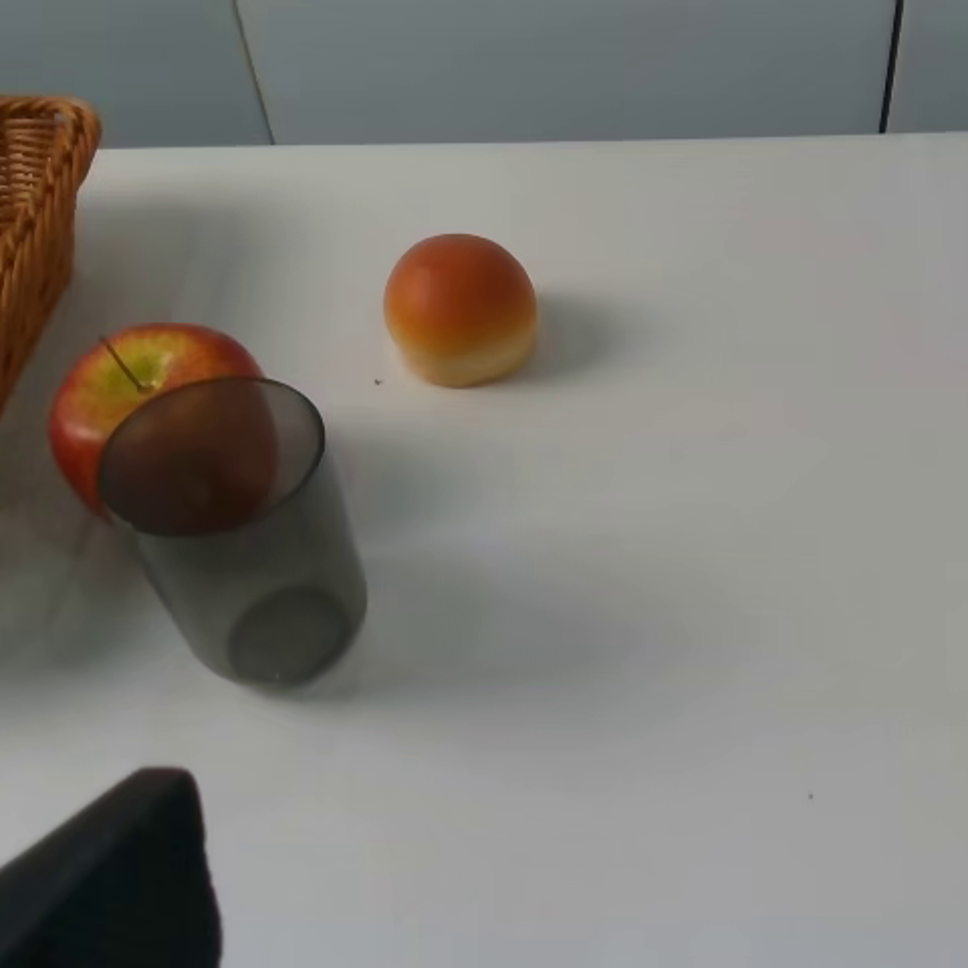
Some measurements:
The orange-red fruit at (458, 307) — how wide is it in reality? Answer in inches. 2.6 in.
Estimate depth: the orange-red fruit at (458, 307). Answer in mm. 510 mm.
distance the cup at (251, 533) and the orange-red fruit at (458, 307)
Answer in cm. 18.0 cm.
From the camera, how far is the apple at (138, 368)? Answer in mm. 449 mm.
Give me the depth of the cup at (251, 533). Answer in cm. 36.1 cm.
